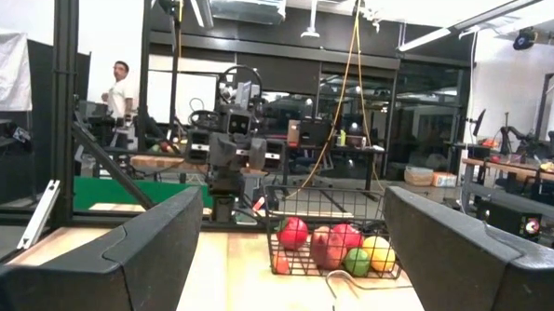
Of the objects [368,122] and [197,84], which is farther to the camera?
[368,122]

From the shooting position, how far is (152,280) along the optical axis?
0.225ft

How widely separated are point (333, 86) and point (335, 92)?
107 mm

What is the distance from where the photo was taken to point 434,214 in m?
0.09

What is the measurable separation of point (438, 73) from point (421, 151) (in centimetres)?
133.4

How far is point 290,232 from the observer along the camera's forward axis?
646mm

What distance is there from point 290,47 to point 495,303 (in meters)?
4.91

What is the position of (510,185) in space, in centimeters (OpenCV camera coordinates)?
(254.3, 32.8, 330.1)

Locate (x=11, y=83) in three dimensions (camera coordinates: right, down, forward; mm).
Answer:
(-2617, -712, 2899)

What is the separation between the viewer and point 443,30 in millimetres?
3627

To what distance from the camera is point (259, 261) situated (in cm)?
60.5

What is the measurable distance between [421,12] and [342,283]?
420.4 cm

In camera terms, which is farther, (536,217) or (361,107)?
(361,107)

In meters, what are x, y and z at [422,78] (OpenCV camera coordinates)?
(2.424, -1.285, 5.039)

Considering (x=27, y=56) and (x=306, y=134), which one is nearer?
(x=27, y=56)

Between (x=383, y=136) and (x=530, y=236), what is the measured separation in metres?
2.59

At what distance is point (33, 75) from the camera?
3117 millimetres

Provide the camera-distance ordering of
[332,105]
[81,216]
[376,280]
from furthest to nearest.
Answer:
[332,105], [81,216], [376,280]

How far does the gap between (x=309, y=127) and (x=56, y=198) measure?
11.886 ft

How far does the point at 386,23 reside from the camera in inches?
191.03

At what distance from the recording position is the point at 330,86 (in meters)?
4.81

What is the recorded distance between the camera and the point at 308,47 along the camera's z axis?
4.71 meters

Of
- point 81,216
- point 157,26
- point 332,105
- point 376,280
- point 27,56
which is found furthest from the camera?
point 332,105
